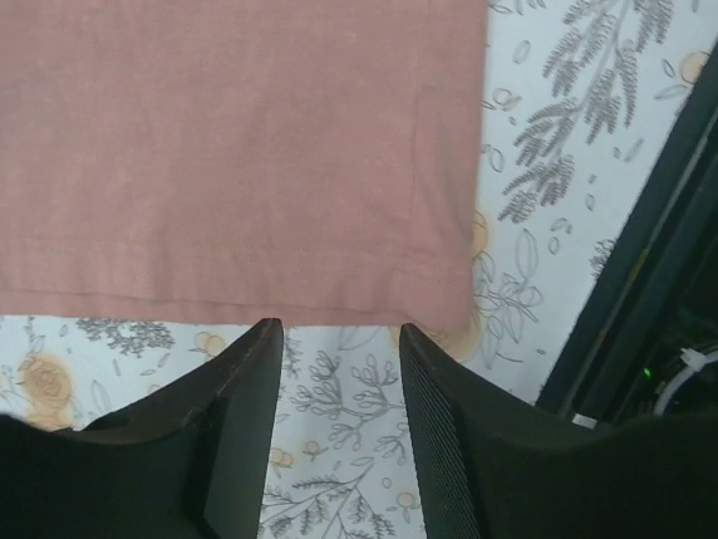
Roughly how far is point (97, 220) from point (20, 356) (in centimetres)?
9.2

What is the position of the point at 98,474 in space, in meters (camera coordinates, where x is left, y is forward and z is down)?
(0.024, 0.043, 0.019)

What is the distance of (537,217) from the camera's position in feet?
0.651

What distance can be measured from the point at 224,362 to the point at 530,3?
0.532ft

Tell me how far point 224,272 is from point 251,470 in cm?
13.3

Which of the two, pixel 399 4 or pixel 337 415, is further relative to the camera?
pixel 337 415

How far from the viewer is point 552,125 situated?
188 millimetres

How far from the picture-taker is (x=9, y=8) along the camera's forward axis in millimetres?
195

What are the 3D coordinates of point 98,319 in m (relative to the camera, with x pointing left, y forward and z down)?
(0.127, 0.235, 0.025)

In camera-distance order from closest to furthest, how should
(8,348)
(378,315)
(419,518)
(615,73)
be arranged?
(419,518)
(615,73)
(378,315)
(8,348)

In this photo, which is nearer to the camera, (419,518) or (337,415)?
(419,518)

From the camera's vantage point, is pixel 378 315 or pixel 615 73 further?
pixel 378 315

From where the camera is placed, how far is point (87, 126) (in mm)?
206

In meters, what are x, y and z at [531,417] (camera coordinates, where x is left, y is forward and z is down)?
(-0.027, 0.078, 0.023)

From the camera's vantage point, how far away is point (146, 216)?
0.216 m

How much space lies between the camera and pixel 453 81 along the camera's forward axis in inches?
7.34

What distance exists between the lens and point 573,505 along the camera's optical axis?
4.2 cm

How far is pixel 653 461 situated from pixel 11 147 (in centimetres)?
26.0

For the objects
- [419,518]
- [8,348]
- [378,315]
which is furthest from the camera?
[8,348]

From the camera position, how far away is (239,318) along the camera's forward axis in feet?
0.742

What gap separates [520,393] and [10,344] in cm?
25.4

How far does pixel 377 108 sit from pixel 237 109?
56 mm

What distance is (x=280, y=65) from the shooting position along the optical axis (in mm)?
191
